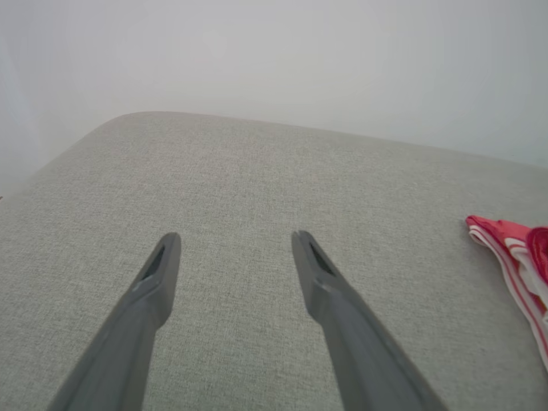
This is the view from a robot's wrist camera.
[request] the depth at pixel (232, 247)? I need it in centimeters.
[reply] 23.6 centimeters.
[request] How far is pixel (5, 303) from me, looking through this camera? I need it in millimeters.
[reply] 177 millimeters.
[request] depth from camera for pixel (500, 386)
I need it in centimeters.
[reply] 19.4 centimeters.
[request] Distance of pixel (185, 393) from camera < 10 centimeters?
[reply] No.
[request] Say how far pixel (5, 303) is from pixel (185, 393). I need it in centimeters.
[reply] 14.8 centimeters.
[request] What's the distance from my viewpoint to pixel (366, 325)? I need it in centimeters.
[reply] 6.8 centimeters.
